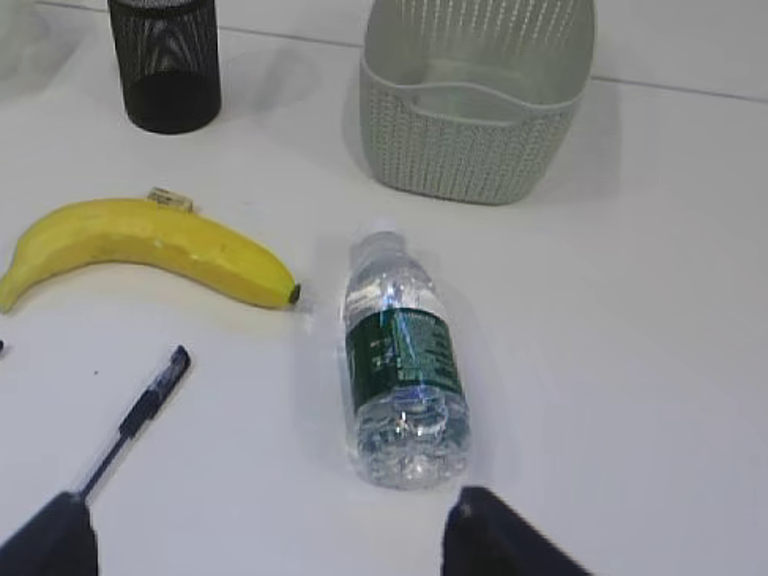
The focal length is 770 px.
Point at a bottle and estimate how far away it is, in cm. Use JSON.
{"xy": [412, 411], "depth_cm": 39.0}
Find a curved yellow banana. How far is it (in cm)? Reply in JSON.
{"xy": [145, 232], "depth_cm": 50.3}
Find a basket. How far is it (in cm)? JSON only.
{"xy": [447, 127], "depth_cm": 51.0}
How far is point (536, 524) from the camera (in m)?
0.41
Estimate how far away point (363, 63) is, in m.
0.52
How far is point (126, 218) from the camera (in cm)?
50.6
